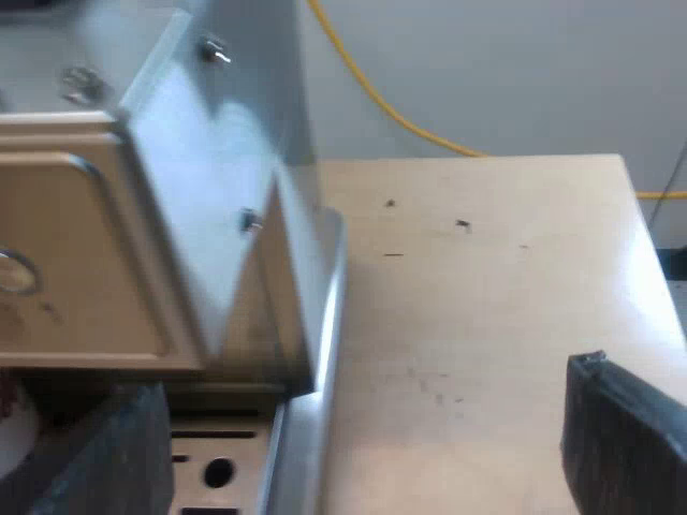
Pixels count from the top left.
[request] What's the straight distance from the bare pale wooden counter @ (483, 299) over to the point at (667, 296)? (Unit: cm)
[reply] Roughly 14.5 cm.
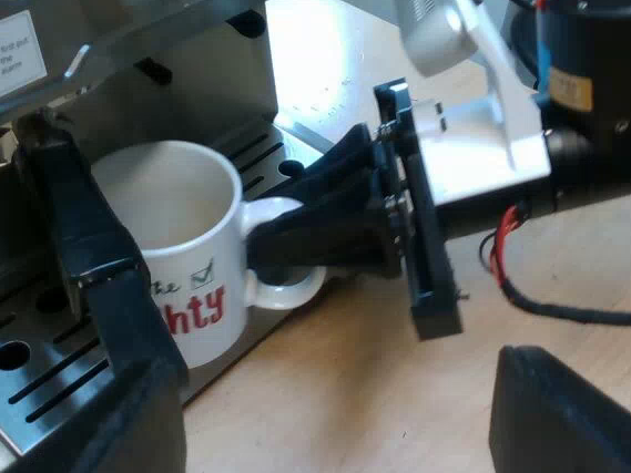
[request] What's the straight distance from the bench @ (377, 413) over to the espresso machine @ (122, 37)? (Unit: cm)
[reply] Roughly 26.6 cm.
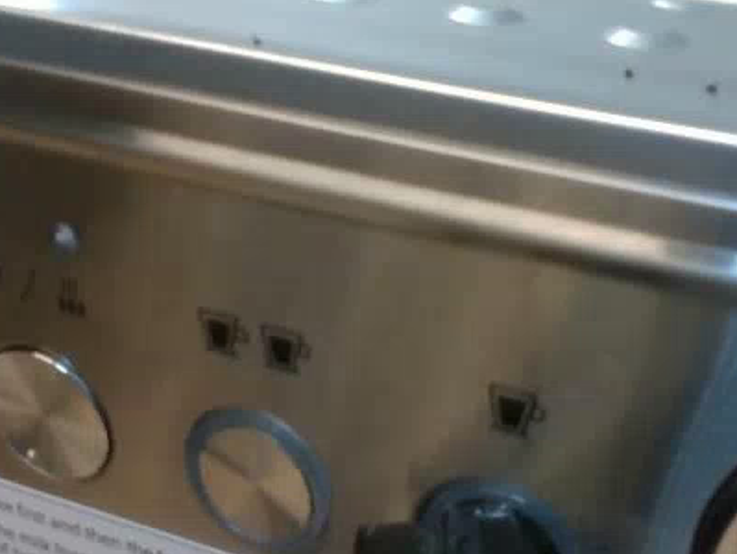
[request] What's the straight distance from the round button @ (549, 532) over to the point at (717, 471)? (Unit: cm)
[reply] Roughly 2.0 cm.
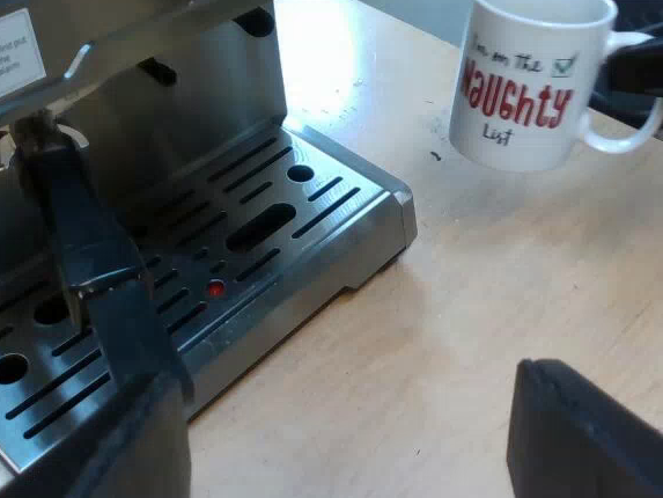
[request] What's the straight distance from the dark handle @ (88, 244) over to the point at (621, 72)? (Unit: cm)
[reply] Roughly 31.5 cm.
